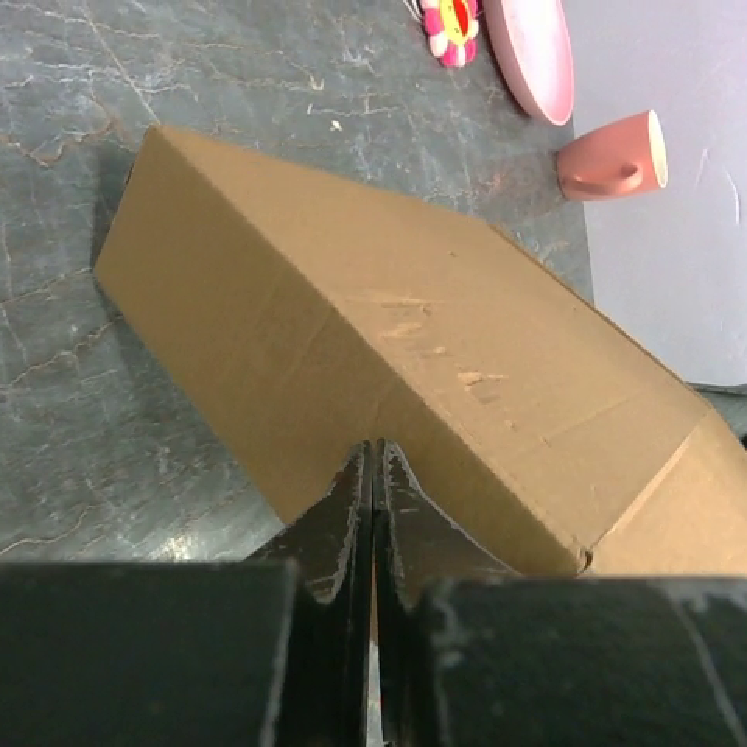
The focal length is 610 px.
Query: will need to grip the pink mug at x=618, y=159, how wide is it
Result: Roughly 10.8cm.
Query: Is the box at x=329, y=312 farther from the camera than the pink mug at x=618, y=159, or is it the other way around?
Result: The pink mug.
